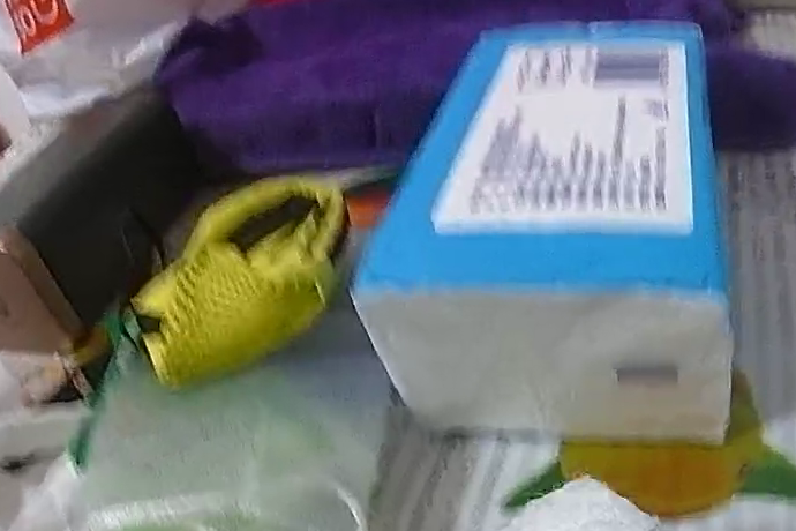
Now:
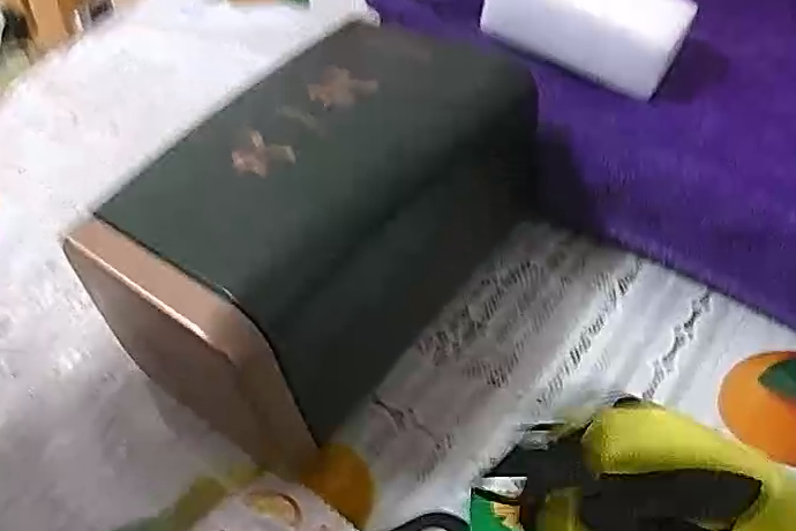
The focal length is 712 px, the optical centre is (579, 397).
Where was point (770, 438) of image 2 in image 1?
hidden
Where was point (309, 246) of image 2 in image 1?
[48, 199]
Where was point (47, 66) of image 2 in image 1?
out of view
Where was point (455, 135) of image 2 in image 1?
[121, 135]
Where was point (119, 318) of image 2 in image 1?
out of view
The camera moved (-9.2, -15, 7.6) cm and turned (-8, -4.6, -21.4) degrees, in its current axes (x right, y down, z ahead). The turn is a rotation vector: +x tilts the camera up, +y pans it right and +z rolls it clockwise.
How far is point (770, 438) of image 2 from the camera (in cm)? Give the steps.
Same point in image 1: hidden, so can't triangulate
Depth by eye ≈ 19.7 cm
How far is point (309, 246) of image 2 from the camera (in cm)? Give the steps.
Same point in image 1: (48, 199)
Lens distortion: too large to triangulate
Depth by eye ≈ 14.5 cm
